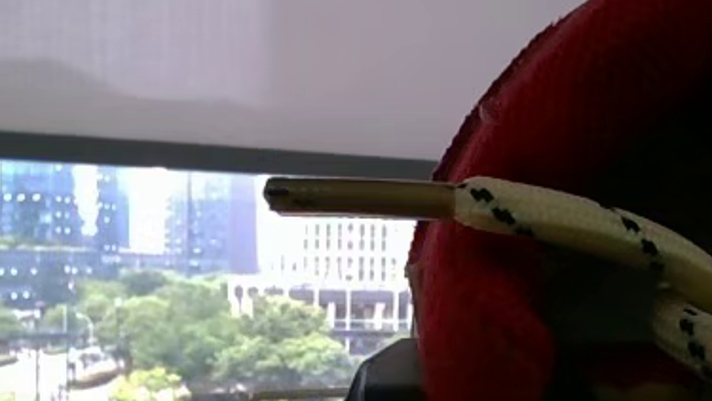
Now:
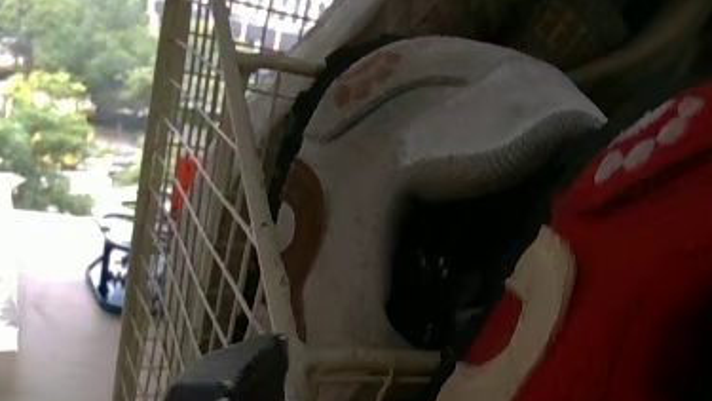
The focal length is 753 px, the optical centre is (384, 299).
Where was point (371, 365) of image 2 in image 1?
out of view
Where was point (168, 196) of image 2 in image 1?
out of view
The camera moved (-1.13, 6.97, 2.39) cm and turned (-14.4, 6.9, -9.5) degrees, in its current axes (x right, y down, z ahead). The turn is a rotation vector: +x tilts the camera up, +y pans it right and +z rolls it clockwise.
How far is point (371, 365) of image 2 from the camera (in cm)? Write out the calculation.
Same point in image 1: out of view, so can't triangulate
Depth: about 13.1 cm
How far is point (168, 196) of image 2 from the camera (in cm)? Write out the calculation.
Same point in image 1: out of view, so can't triangulate
Depth: about 25.7 cm
